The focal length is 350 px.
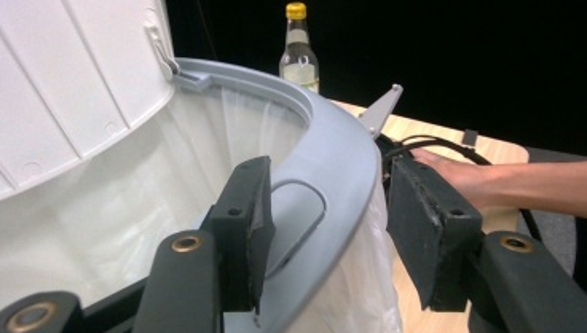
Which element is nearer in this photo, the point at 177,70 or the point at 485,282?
the point at 485,282

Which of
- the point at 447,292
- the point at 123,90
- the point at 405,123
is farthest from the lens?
the point at 405,123

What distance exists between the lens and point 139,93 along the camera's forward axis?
0.728 ft

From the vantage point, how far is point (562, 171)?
394 millimetres

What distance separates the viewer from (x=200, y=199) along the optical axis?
30.8 centimetres

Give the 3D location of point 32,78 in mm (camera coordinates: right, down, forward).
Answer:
(-129, -43, 171)

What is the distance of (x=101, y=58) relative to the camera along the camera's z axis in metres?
0.195

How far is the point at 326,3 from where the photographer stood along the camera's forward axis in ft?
3.659

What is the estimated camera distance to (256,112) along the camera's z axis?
0.224 metres

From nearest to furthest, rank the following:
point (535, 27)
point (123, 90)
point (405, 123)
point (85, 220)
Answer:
point (123, 90) → point (85, 220) → point (405, 123) → point (535, 27)

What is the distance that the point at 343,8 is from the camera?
109.2 centimetres

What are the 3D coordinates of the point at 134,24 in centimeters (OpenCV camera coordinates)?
(-9.4, -8.4, 20.4)

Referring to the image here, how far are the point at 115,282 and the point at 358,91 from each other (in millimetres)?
1085

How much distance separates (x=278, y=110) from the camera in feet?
0.690

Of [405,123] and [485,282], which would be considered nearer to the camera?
[485,282]

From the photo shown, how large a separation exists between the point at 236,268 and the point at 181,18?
1766 millimetres

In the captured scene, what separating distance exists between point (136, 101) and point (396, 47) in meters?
1.006

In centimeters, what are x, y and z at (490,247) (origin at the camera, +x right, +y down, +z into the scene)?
(3.8, 1.6, 6.6)

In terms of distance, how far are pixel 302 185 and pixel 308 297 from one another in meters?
0.042

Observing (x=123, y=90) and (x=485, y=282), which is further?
(x=123, y=90)

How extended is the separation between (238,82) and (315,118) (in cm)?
7.4

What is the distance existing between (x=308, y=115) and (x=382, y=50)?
3.374 ft

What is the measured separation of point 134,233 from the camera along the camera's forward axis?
0.956 feet
